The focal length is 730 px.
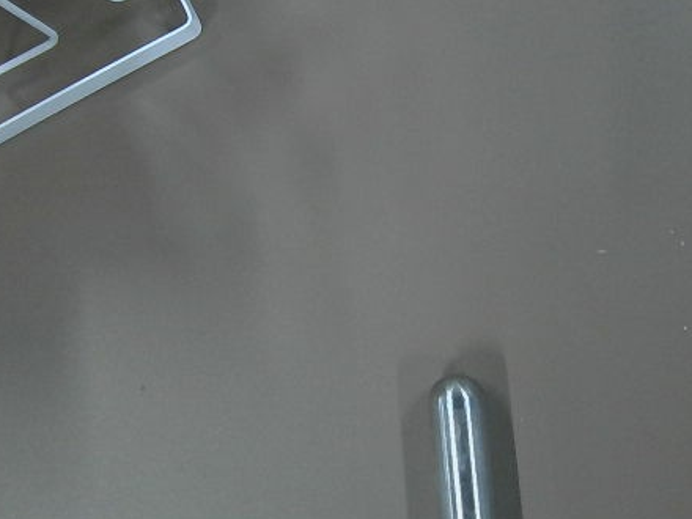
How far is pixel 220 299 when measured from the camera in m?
0.335

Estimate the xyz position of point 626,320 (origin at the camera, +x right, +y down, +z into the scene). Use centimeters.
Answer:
(12.3, 2.7, 31.3)

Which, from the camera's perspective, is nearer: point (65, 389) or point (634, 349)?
point (634, 349)

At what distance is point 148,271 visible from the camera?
33.9 cm

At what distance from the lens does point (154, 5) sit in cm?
33.8

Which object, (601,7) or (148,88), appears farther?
(148,88)

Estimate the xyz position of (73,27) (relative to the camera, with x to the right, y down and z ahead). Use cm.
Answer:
(-12.5, -10.7, 34.3)

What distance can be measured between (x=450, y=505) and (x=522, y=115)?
0.171 metres

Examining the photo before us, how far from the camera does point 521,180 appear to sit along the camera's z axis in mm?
320

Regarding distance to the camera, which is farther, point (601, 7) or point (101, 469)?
point (101, 469)

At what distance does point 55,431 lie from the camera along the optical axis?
1.123 ft

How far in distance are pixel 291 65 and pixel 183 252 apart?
98 millimetres

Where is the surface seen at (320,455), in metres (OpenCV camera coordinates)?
(-0.011, 0.086, 0.328)

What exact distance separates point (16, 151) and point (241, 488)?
18.4 cm

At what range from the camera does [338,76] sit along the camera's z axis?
1.083 ft

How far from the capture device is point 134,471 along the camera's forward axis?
1.108ft

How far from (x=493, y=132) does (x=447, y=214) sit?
1.66 inches

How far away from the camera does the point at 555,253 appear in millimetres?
317

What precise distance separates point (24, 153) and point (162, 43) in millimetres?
83

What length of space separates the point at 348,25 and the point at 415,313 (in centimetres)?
13.4

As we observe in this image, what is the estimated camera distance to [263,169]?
13.14 inches
